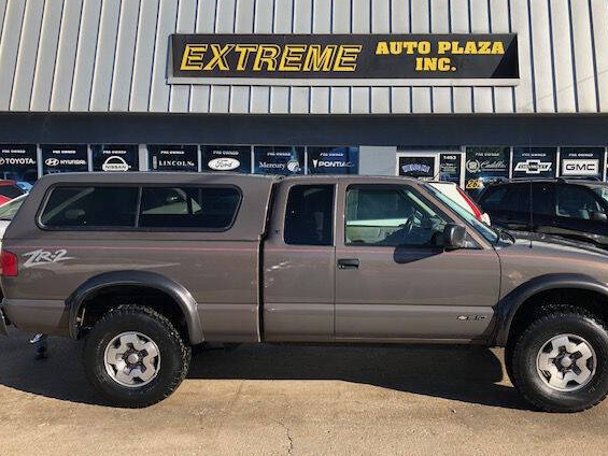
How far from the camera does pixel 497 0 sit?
13.2 meters

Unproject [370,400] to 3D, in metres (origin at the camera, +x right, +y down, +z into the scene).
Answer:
(0.51, 1.33, 4.21)

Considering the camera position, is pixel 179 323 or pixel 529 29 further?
pixel 529 29

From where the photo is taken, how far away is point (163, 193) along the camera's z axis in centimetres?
426

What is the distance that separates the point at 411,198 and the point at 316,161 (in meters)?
10.3

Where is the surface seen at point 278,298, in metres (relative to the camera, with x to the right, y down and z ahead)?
(-0.19, 0.52, 4.05)

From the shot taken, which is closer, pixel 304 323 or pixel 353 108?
pixel 304 323

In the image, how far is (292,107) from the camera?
13.3 metres

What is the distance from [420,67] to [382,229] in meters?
10.0

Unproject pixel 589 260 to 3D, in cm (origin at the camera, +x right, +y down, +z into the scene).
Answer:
(205, 24, 390)

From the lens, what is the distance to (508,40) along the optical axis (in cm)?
1292

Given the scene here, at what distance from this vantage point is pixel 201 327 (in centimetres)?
411

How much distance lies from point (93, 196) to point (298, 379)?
2241mm

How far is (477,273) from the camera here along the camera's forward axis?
3911mm

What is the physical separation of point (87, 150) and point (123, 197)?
11577 mm

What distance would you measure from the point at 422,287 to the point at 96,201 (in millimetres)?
2557

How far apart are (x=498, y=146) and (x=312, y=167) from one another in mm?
4806

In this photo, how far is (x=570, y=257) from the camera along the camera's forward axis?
154 inches

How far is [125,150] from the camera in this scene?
1476cm

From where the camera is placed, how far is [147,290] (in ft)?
13.7

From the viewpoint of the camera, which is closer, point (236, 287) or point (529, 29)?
point (236, 287)
